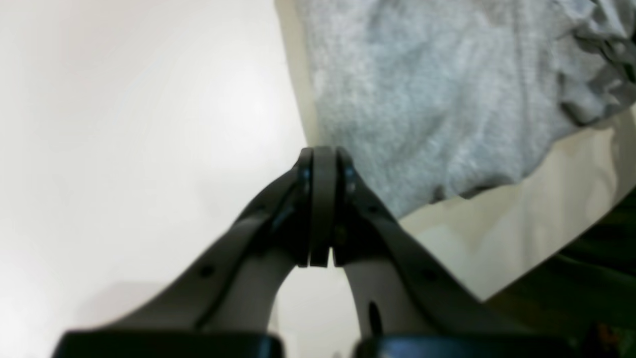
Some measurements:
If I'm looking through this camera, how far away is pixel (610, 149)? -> Its depth is about 27.5 cm.
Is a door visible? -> Nope
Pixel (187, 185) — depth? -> 14.2 cm from the camera.
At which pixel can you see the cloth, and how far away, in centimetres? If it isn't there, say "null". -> (426, 96), 19.4 cm
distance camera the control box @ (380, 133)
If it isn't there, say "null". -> null
